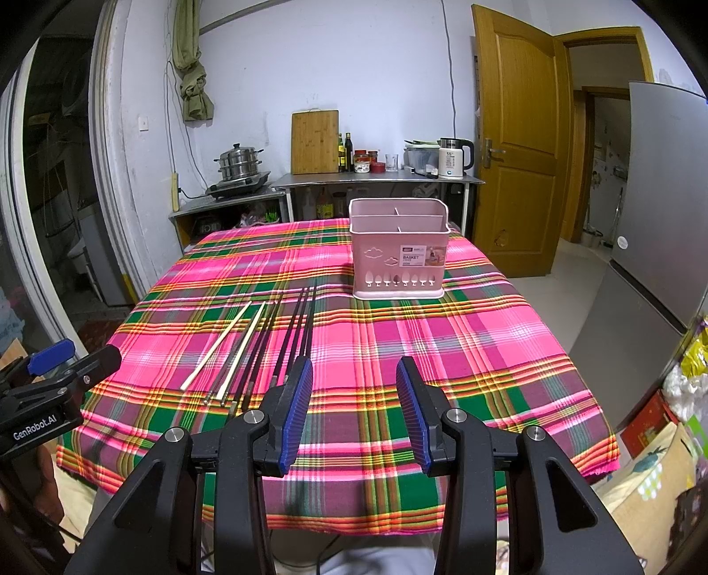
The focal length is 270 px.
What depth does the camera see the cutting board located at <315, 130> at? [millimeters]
1537
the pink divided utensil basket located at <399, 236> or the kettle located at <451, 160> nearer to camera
pink divided utensil basket
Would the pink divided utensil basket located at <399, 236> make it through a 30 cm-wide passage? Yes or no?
yes
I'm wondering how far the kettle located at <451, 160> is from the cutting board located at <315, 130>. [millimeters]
890
